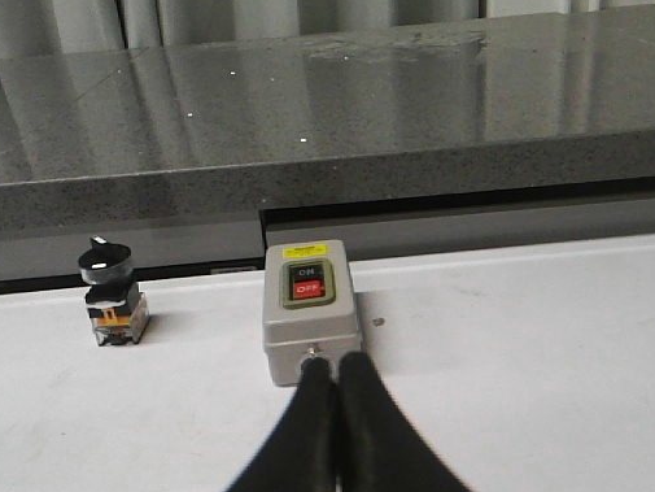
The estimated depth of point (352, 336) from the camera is 39.0 cm.
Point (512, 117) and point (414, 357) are 24.6 cm apart.
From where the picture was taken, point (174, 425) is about 38.3 cm away.
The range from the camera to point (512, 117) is 54.9 cm.
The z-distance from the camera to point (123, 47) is 106.8 cm.
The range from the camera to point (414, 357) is 42.3 cm.
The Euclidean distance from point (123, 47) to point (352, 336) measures 85.7 cm.
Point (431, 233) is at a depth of 54.0 cm.
